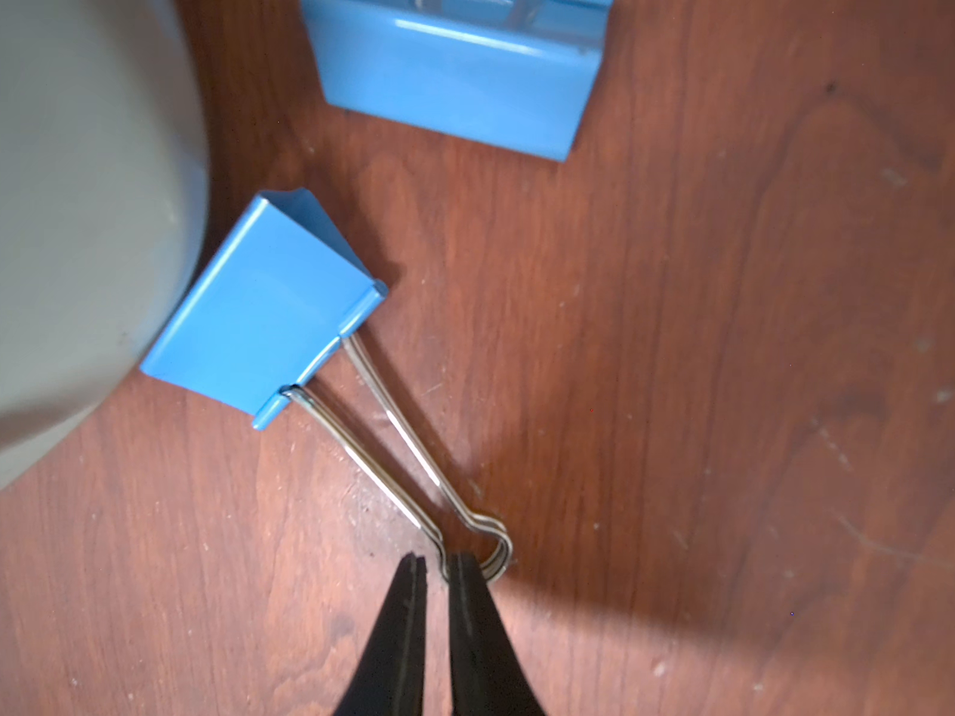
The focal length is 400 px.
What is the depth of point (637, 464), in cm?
8.9
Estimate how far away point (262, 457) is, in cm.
11.8
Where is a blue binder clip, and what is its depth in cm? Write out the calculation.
Pixel: (481, 70)
Endpoints: (320, 80), (594, 80)
Size in pixels = 594 − 320 = 274 px
True size ≈ 5.0 cm
Distance = focal length × true size ÷ size in pixels = 400 × 5.0 ÷ 274 = 7.3 cm
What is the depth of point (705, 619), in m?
0.090
